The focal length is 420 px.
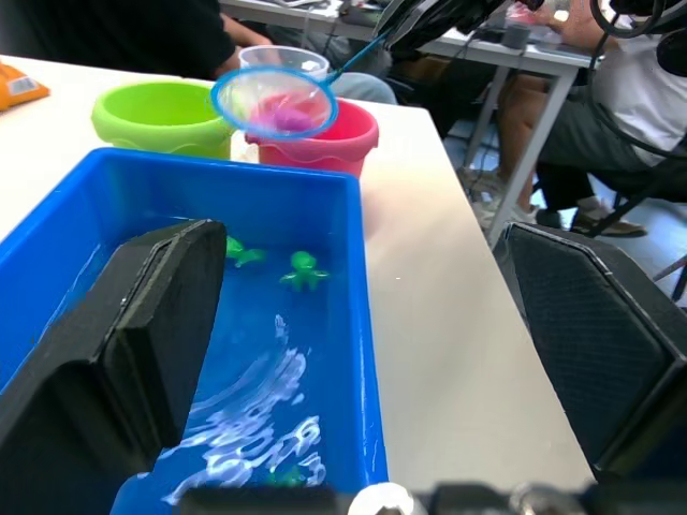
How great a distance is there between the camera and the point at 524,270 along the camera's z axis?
9.3 centimetres

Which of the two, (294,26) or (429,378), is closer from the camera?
(429,378)

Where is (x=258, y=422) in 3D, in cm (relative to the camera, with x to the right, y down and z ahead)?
(-4.5, 9.1, 22.9)

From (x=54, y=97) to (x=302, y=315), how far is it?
51.8 cm

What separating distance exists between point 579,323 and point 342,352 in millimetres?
163

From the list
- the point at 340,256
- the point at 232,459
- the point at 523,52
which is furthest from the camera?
the point at 523,52

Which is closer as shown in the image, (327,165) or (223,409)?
(223,409)

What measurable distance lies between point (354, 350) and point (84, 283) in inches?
8.34

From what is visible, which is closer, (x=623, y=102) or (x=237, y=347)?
(x=237, y=347)

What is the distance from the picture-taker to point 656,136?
3.910ft

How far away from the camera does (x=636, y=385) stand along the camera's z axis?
60mm

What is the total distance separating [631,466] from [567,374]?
0.017 m

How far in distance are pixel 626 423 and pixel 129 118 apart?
16.17 inches

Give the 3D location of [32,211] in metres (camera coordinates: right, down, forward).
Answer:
(-0.184, -0.026, 0.250)

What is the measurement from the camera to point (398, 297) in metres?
0.347

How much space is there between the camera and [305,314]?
0.293 metres

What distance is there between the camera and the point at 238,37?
96.1 cm

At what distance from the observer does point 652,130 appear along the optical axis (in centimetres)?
118.4

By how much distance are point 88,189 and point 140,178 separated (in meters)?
0.036

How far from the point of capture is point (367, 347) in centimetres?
20.4

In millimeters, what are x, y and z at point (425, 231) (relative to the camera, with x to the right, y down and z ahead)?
(86, -25, 435)

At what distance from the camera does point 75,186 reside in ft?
0.911

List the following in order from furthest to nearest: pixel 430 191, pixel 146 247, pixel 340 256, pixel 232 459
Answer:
pixel 430 191, pixel 340 256, pixel 232 459, pixel 146 247
